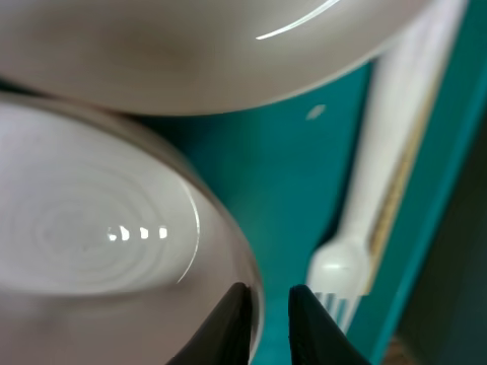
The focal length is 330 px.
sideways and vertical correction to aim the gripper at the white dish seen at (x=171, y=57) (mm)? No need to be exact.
left: 31, up: 63

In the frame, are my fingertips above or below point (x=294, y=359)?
above

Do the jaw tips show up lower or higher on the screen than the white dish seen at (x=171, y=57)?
lower

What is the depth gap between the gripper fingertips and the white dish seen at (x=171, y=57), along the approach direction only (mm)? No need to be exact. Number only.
40

